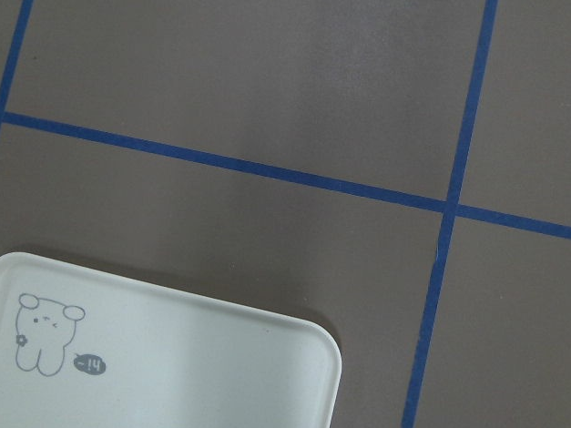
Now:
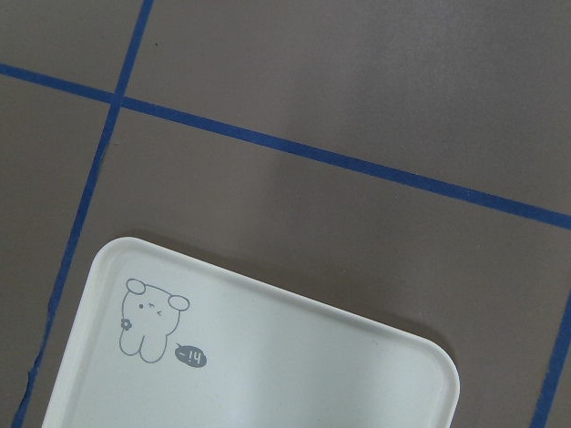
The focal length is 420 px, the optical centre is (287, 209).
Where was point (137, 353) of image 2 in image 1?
[35, 368]
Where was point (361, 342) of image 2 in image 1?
[253, 332]
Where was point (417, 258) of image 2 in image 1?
[299, 247]
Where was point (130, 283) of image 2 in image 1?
[23, 298]
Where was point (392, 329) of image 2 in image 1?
[280, 315]
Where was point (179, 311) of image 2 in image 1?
[75, 321]
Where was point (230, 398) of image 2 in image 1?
[132, 400]
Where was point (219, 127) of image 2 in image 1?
[103, 136]
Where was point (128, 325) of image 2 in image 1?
[24, 341]
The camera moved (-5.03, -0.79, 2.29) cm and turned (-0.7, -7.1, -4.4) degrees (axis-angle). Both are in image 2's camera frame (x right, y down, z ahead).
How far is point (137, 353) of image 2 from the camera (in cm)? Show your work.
Same point in image 1: (35, 368)
Lens distortion: small
Corrected for the turn = (35, 368) rotated by (0.7, 7.1, 4.4) degrees = (92, 336)
Disparity in x = 92 - 137 = -45 px
Pixels from centre = 92 - 287 = -195 px
Depth = (focal length * move right - pixels from centre * move ahead) / disparity = (420 * (-5.03) - (-195) * 2.29) / (-45) = (-2112.6 - (-446.55)) / (-45) = -1666.05 / (-45) = 37.0 cm
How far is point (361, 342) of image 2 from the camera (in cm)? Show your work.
Same point in image 1: (253, 332)
Lens distortion: small
Corrected for the turn = (253, 332) rotated by (0.7, 7.1, 4.4) degrees = (296, 325)
Disparity in x = 296 - 361 = -65 px
Pixels from centre = 296 - 287 = 9 px
Depth = (focal length * move right - pixels from centre * move ahead) / disparity = (420 * (-5.03) - 9 * 2.29) / (-65) = (-2112.6 - 20.61) / (-65) = -2133.21 / (-65) = 32.8 cm
